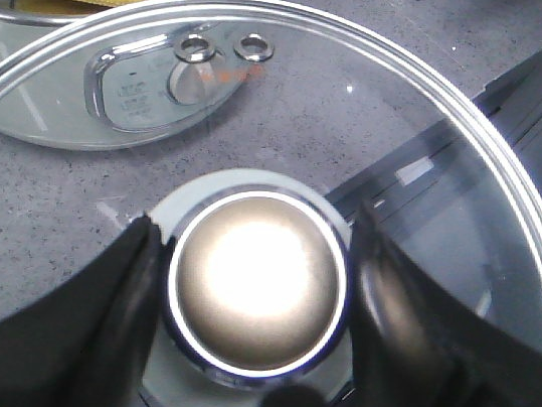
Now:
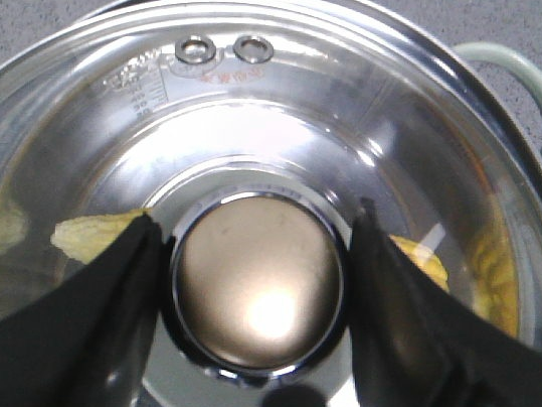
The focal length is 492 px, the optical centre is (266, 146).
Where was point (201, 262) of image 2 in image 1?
moved
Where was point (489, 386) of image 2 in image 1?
on the gripper
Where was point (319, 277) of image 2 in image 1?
moved
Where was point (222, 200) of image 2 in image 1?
moved
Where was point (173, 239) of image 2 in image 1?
on the gripper
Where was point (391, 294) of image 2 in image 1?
on the gripper
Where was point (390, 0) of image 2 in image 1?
out of view
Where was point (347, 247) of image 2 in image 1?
on the gripper
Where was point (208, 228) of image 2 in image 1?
moved
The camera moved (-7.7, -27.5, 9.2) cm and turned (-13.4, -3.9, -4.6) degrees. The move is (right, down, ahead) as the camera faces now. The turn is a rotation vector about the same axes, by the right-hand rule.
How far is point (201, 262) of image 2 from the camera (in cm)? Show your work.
Same point in image 1: it moved, so can't triangulate
Estimated depth ≈ 10.8 cm
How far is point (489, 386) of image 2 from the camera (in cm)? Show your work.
Same point in image 1: it moves with the camera, so can't triangulate
Estimated depth ≈ 6.2 cm
